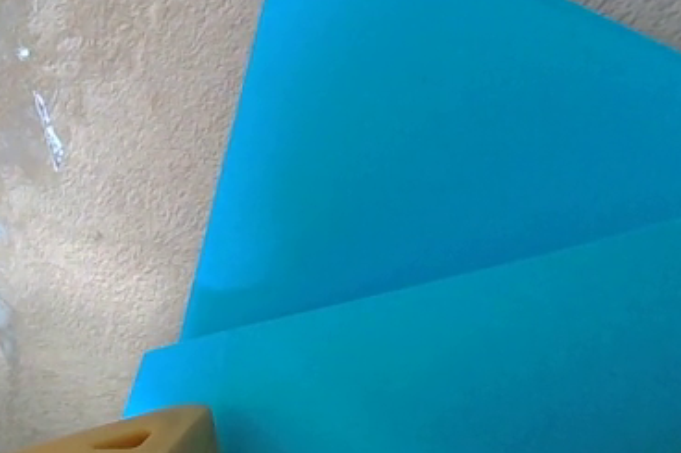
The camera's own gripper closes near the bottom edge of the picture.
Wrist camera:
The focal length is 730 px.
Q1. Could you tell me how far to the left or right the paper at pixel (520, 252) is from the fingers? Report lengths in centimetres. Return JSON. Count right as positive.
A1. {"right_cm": 1.1}

